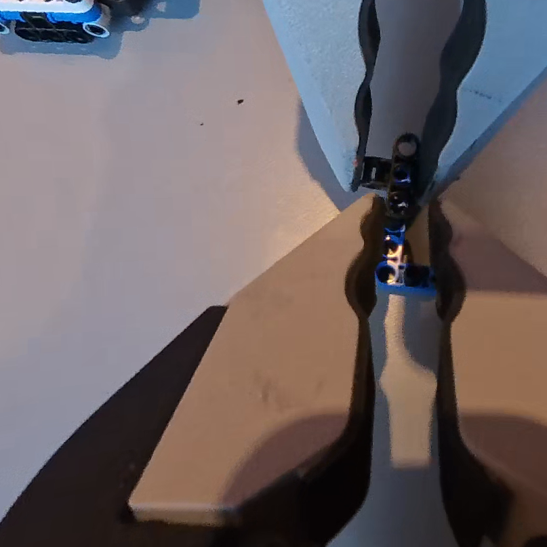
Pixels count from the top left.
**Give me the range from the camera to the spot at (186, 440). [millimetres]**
Roughly 78 millimetres from the viewpoint.

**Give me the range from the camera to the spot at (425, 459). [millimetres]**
Roughly 155 millimetres from the viewpoint.

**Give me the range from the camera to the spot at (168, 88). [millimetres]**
Roughly 192 millimetres from the viewpoint.

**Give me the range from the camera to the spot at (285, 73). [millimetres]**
Roughly 184 millimetres from the viewpoint.

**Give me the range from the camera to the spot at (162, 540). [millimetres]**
Roughly 67 millimetres from the viewpoint.

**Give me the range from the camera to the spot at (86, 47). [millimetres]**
Roughly 201 millimetres from the viewpoint.

